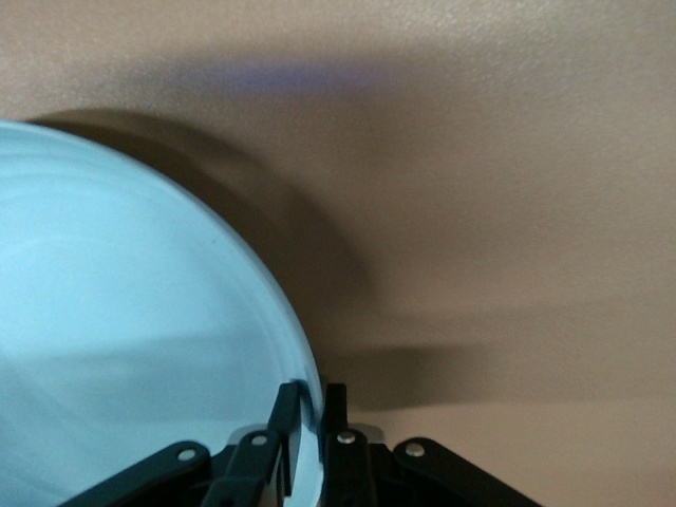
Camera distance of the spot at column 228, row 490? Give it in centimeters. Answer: 8.8 centimeters
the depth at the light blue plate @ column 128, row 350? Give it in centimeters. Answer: 16.4 centimeters
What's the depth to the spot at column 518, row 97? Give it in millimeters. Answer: 114 millimeters
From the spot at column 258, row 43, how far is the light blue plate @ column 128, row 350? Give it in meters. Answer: 0.126 meters
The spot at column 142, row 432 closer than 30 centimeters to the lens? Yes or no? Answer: yes
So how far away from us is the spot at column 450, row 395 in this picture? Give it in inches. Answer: 6.3 inches
